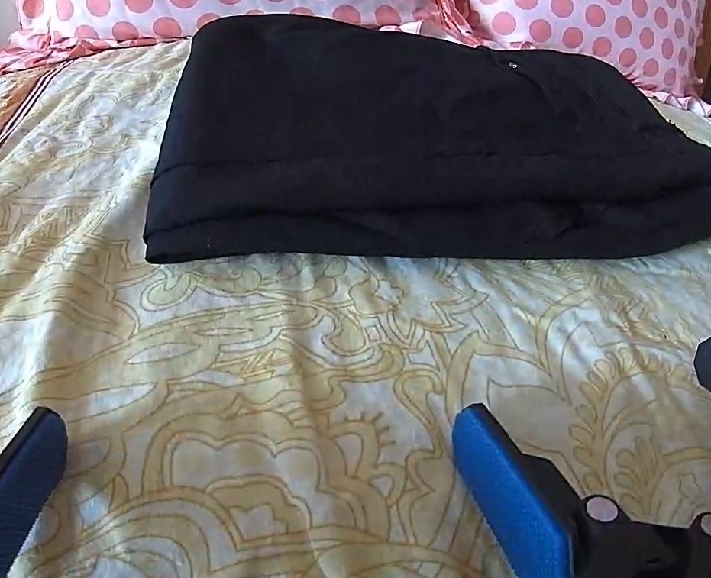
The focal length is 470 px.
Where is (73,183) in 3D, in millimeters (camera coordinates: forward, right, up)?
(188, -130, 51)

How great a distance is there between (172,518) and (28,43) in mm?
545

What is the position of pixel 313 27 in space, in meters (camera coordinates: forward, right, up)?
(0.279, -0.021, 0.174)

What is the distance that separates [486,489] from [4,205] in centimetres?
21.5

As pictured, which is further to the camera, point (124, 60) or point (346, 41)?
point (124, 60)

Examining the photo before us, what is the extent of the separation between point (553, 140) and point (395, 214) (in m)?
0.119

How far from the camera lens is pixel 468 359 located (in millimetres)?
141

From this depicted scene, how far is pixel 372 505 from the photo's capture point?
0.334 ft

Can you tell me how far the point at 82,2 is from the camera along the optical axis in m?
0.340

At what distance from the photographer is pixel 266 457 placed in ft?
0.353

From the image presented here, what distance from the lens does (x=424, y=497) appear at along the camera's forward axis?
0.345 ft

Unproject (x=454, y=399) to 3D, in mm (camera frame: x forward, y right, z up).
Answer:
(130, 29, -31)

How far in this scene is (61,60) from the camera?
354 mm

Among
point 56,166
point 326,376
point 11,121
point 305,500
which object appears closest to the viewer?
point 305,500

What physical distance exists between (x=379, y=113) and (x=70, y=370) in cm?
17.4

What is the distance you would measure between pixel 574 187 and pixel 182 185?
152 mm

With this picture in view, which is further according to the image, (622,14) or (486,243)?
(622,14)

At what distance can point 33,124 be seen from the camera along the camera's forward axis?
238 millimetres

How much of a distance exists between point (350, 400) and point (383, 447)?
17 mm

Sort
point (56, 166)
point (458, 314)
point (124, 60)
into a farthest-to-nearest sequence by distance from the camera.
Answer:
point (124, 60)
point (56, 166)
point (458, 314)

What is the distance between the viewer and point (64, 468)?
0.302 ft

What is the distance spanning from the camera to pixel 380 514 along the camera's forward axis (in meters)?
0.100
